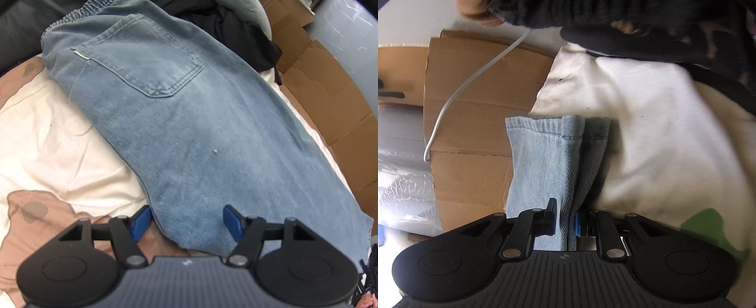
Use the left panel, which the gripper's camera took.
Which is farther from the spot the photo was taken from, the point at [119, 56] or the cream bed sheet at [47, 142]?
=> The point at [119, 56]
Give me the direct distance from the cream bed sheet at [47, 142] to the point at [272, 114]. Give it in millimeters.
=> About 318 millimeters
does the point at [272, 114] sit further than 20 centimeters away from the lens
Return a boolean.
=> True
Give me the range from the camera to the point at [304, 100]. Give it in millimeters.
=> About 505 millimeters
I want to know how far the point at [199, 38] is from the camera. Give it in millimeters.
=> About 240 millimeters
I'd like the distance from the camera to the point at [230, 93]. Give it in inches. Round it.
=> About 9 inches
